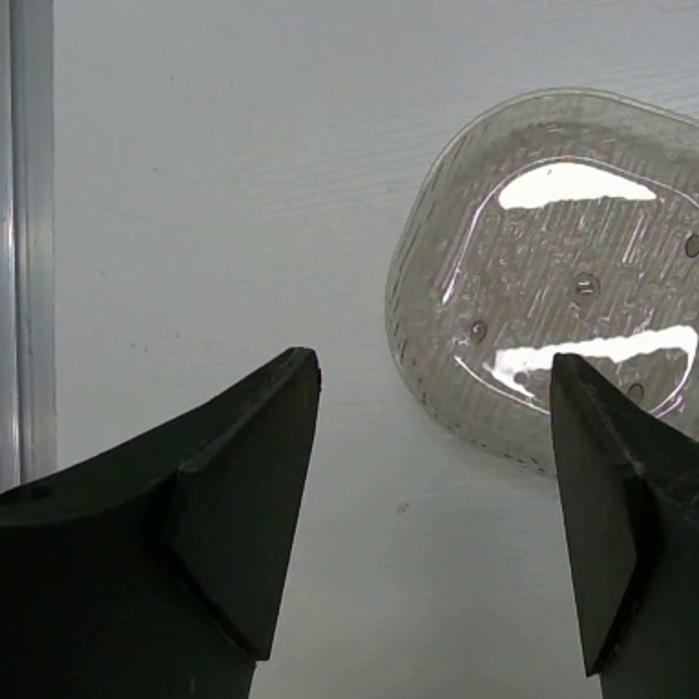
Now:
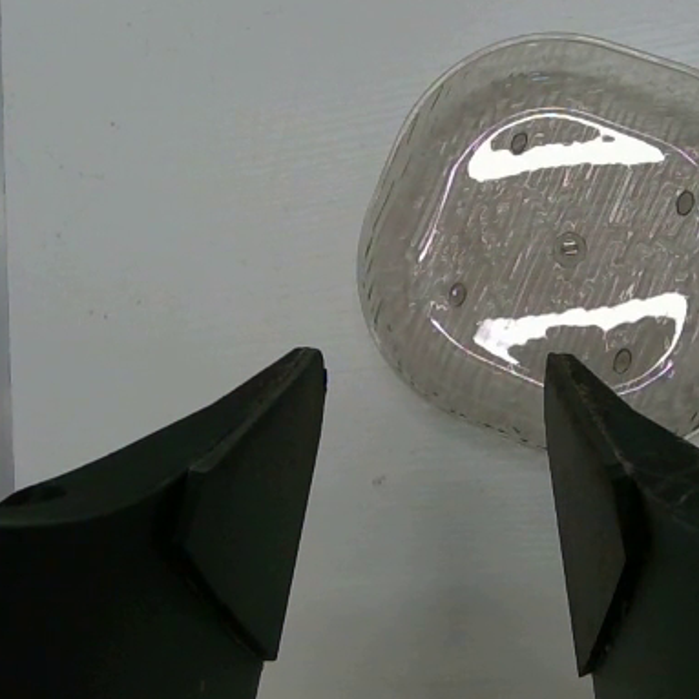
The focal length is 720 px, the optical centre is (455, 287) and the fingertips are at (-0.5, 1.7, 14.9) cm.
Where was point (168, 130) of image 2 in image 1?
[208, 174]
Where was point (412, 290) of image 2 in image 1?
[436, 326]
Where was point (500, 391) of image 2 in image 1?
[519, 423]
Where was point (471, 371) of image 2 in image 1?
[491, 404]
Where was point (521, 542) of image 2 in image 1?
[537, 568]
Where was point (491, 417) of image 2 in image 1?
[511, 447]
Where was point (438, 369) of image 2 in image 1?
[461, 402]
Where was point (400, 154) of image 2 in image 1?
[426, 199]
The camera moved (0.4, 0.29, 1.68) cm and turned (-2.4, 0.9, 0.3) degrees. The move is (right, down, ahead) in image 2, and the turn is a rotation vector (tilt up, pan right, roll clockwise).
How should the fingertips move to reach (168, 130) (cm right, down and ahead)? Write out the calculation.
Same point in image 1: (208, 174)
Lens distortion: small
With the camera's turn undone = (208, 174) rotated by (2.4, -0.9, -0.3) degrees = (193, 144)
Disparity in x = 193 − 168 = 25 px
Pixels from centre = 193 − 455 = -262 px
Depth = (focal length × move right − pixels from centre × move ahead) ÷ disparity = (720 × 0.4 − (-262) × 1.68) ÷ 25 = (288 − (-440.16)) ÷ 25 = 728.16 ÷ 25 = 29.1 cm
Right of the camera = (x − centre x) × depth ÷ focal length = (168 − 455) × 29.1 ÷ 720 = -11.6 cm
Down from the camera = (y − centre y) × depth ÷ focal length = (130 − 287) × 29.1 ÷ 720 = -6.3 cm
From the fingertips = (right, down, depth) − fingertips = (-11.6, -6.3, 29.1) − (-0.5, 1.7, 14.9) = (-11.1, -8.0, 14.2) cm
Between the fingers? no
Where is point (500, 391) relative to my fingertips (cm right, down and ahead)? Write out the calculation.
Same point in image 1: (519, 423)
Lens distortion: small
With the camera's turn undone = (519, 423) rotated by (2.4, -0.9, -0.3) degrees = (508, 392)
Disparity in x = 508 − 500 = 8 px, too small to triangulate
Estimated depth ≈ 25.8 cm
Right of the camera = (x − centre x) × depth ÷ focal length = (500 − 455) × 25.8 ÷ 720 = 1.6 cm
Down from the camera = (y − centre y) × depth ÷ focal length = (391 − 287) × 25.8 ÷ 720 = 3.7 cm
From the fingertips = (right, down, depth) − fingertips = (1.6, 3.7, 25.8) − (-0.5, 1.7, 14.9) = (2.1, 2.0, 10.9) cm
Between the fingers? no
